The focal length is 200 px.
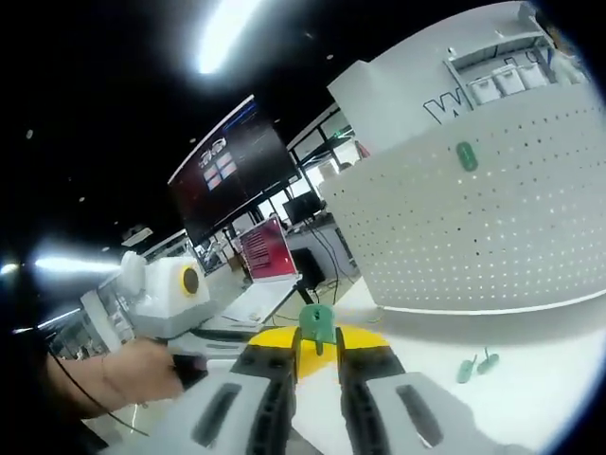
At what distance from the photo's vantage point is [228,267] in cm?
434.1

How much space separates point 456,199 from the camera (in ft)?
0.83

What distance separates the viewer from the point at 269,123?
1.847 feet

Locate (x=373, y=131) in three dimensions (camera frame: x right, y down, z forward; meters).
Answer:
(0.818, -1.430, 2.484)

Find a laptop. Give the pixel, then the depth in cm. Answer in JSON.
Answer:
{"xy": [270, 270], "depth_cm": 82.4}

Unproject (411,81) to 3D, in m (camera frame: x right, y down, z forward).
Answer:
(1.262, -1.984, 1.851)

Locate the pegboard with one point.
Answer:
(492, 227)

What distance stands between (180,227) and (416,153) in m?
6.02

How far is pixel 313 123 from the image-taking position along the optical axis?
3.84 meters

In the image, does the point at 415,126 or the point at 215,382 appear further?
the point at 415,126

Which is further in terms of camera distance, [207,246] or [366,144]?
[207,246]

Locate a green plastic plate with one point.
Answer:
(317, 326)

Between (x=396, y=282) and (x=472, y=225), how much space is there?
0.23 meters

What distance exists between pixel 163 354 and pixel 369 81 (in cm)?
313.3

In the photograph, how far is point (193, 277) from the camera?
0.15 meters

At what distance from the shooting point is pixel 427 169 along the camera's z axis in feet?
0.88

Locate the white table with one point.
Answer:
(540, 398)

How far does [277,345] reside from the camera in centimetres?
7.8

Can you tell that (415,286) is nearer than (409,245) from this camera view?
No

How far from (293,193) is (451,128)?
5.33m

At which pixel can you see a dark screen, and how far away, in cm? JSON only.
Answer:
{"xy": [227, 175], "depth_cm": 65.6}

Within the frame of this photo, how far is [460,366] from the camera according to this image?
8.68 inches
